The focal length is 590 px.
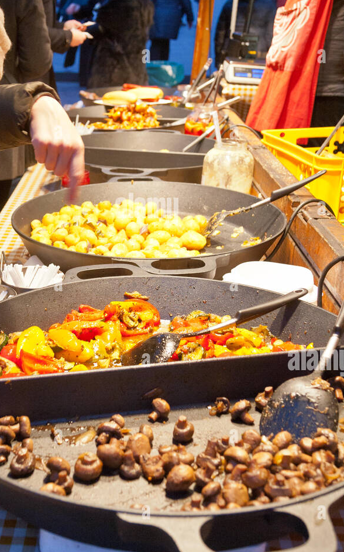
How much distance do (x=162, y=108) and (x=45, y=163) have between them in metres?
2.67

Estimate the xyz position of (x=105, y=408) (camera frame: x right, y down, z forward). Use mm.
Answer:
(-129, 256, 1157)

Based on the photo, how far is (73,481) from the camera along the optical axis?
3.19 feet

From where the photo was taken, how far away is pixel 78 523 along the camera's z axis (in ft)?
2.84

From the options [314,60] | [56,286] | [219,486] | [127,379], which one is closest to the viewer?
[219,486]

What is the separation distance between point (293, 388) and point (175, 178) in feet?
5.40

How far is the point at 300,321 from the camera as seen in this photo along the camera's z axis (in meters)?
1.42

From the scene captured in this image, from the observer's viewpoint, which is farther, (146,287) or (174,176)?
(174,176)

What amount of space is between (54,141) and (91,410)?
0.59m

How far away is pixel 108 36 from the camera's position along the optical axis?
601 centimetres

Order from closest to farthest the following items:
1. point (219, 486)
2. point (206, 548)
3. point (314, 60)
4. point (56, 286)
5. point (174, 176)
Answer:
1. point (206, 548)
2. point (219, 486)
3. point (56, 286)
4. point (174, 176)
5. point (314, 60)

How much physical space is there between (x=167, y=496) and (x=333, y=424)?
0.33 metres

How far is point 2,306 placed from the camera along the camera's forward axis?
52.6 inches

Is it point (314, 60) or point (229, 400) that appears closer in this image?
point (229, 400)

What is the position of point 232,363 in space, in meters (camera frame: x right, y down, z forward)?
(0.12, 0.17, 1.18)

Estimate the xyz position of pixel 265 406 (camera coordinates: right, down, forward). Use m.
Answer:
(0.18, 0.25, 1.16)

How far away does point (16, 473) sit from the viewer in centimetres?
97

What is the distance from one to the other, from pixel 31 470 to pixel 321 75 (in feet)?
11.4

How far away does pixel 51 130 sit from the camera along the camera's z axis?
4.37ft

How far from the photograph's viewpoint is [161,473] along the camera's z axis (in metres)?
0.99

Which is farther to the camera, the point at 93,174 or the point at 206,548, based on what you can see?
the point at 93,174

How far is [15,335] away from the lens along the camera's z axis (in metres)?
1.30

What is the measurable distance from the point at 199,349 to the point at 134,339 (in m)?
0.15
